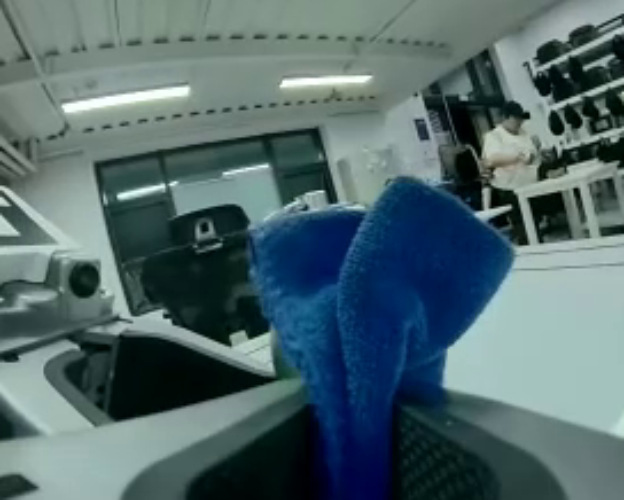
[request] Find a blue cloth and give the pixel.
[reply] (368, 301)
